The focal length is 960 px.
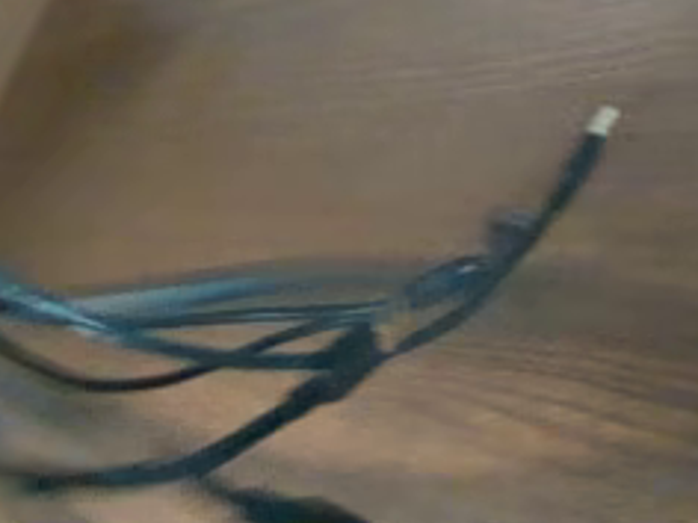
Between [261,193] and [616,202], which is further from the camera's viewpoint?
[261,193]

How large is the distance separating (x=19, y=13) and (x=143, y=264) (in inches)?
19.91

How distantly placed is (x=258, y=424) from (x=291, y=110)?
0.214 meters

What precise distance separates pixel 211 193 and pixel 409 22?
18.0 centimetres

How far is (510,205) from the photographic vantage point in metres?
0.451

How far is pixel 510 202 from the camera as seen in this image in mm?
452

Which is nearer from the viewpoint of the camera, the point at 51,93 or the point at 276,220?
the point at 276,220

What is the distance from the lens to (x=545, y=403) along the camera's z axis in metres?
0.390

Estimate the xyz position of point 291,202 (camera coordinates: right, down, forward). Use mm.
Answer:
(-33, -35, 585)

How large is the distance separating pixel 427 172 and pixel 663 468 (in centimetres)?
21.8

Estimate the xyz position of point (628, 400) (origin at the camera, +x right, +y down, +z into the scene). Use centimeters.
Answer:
(10.9, 5.4, 36.2)

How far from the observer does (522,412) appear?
39.7cm

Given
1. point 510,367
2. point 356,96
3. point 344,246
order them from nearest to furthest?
1. point 510,367
2. point 344,246
3. point 356,96

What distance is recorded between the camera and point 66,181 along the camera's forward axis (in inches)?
32.81

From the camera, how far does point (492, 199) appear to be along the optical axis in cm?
46.1

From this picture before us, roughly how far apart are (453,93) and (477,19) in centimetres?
4.7

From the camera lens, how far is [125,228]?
72.5cm

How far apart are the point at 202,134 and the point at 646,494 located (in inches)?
17.72

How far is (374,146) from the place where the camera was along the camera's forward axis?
0.547m

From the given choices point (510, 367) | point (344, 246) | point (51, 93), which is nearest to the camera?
point (510, 367)

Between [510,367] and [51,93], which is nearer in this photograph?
[510,367]

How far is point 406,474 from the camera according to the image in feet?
1.406

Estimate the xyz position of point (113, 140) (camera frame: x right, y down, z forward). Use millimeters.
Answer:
(-185, -97, 800)
